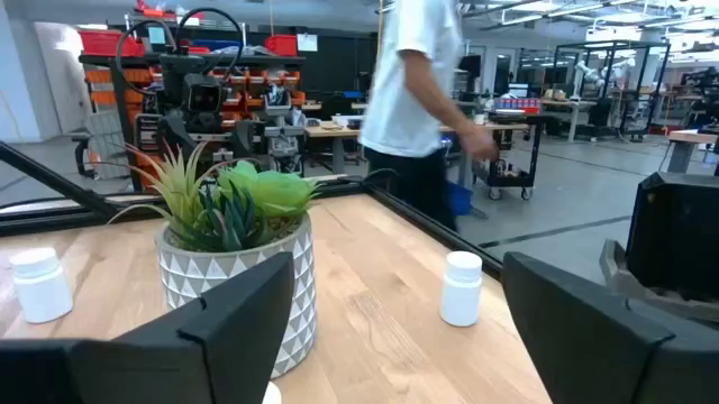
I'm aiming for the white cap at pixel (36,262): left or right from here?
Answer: The answer is left.
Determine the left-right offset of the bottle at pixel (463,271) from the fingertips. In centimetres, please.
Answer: It comes to 9.0 cm right.
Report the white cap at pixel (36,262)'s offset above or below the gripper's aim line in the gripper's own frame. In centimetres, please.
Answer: Shift 12.6 cm down.
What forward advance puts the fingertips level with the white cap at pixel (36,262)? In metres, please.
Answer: Roughly 0.224 m ahead of the tips.
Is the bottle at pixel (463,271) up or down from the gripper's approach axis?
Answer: The gripper should go down.
